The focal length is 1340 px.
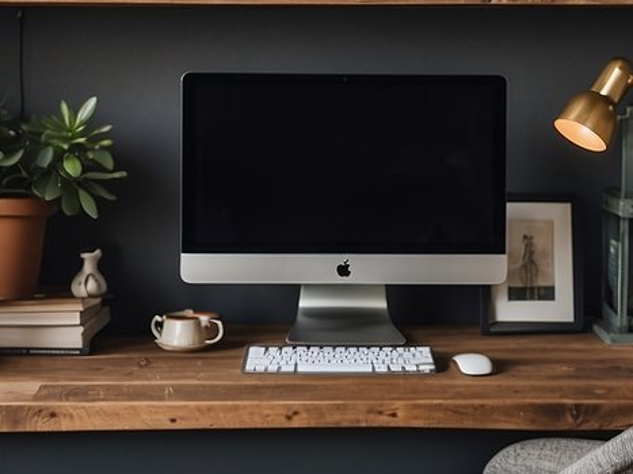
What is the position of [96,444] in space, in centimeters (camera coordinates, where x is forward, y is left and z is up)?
(221, 35, -33)

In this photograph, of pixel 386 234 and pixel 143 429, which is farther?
pixel 386 234

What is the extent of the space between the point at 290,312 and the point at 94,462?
735mm

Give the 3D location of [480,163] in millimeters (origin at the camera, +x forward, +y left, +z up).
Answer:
(2586, -319, 143)

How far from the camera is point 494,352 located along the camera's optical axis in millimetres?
2513

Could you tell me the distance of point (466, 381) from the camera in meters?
2.28

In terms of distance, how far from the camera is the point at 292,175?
2.60 m

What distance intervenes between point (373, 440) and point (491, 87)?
760mm

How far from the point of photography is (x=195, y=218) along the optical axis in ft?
8.56

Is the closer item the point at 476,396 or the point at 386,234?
the point at 476,396

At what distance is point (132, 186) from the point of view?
9.27ft

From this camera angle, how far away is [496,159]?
2.58m

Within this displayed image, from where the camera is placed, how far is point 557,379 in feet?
7.46

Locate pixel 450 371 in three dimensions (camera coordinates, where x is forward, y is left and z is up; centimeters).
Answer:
(236, -24, -24)

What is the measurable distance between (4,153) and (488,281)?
96cm

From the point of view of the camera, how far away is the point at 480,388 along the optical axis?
2.22 metres

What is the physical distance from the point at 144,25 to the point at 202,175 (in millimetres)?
394

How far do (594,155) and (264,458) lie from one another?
103 cm

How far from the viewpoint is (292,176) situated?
8.54 feet

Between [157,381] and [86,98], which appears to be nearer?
[157,381]

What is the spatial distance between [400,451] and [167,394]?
39 centimetres
